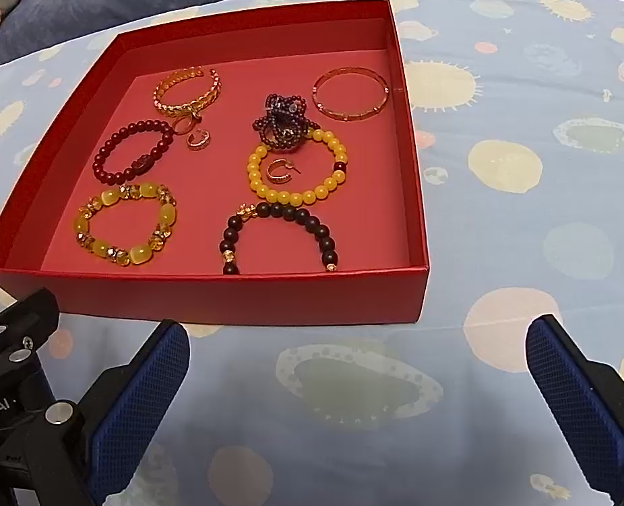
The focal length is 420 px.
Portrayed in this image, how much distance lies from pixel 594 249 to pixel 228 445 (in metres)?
0.211

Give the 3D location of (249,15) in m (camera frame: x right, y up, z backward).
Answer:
(-0.054, 0.187, -0.294)

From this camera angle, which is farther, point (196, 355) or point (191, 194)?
point (191, 194)

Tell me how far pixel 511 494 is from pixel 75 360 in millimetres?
225

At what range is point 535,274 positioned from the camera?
192mm

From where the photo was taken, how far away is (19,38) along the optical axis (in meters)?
0.766

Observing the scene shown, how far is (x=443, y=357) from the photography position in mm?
179

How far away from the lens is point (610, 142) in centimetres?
23.0

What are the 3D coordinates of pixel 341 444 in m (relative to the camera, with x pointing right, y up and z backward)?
(0.011, -0.083, -0.167)

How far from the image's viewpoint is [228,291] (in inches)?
6.60

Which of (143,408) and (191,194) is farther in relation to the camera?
(191,194)

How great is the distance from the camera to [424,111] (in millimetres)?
267

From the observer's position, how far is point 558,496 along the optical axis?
13.4cm

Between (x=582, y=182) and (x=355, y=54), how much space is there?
0.672ft

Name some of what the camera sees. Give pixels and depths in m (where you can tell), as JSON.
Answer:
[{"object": "spotted worktop", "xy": [591, 227], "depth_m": 0.199}, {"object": "gold bangle", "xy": [350, 91]}, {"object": "dark bead bracelet", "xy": [279, 237]}, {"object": "red box", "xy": [220, 297], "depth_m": 0.173}]

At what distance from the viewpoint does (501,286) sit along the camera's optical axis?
19.2 cm

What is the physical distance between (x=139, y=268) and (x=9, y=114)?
12.87 inches

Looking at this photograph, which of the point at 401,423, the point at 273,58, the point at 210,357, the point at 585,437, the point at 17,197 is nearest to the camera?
the point at 585,437
